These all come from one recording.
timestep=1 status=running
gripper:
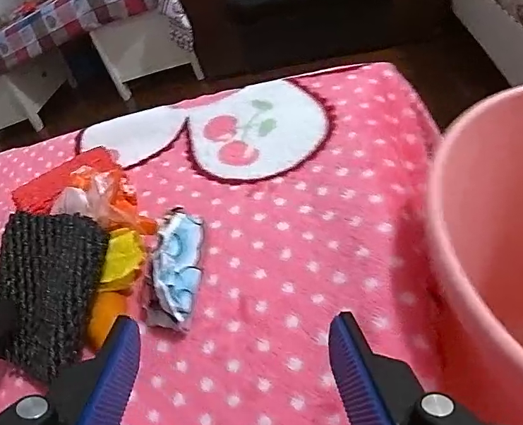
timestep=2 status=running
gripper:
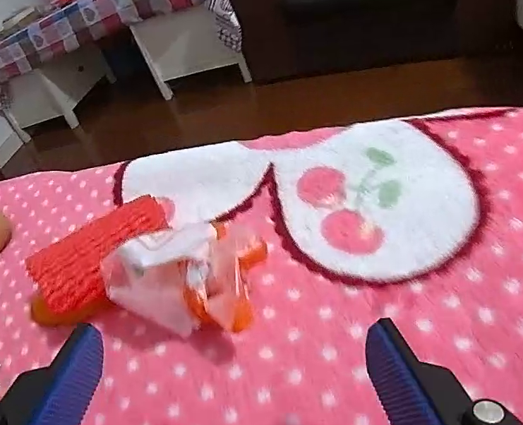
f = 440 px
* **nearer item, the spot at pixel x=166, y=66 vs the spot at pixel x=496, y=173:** the spot at pixel x=496, y=173
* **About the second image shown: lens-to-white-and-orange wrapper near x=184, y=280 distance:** 0.197 m
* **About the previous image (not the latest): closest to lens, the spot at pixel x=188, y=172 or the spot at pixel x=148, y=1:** the spot at pixel x=188, y=172
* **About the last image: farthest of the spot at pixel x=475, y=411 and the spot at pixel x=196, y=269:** the spot at pixel x=196, y=269
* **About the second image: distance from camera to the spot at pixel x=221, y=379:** 0.184 m
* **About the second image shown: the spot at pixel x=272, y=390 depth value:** 0.174 m
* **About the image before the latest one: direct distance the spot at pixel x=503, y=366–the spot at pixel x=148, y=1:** 1.578 m
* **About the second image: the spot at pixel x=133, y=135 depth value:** 1.577 m
